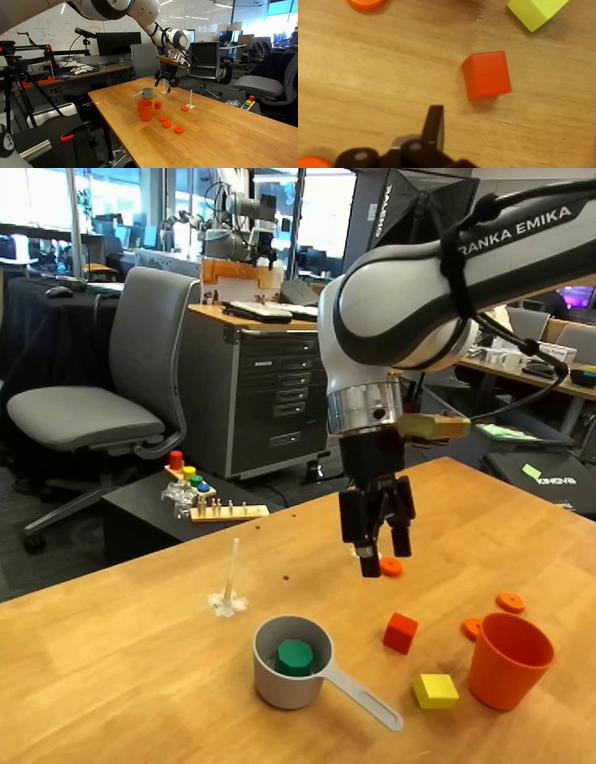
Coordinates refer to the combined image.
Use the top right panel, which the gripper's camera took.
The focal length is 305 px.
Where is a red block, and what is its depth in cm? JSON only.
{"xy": [490, 74], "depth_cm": 22.8}
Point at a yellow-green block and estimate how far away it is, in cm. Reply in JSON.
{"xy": [538, 1], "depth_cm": 25.1}
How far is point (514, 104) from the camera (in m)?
0.27
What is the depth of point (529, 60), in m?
0.27
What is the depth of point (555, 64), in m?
0.28
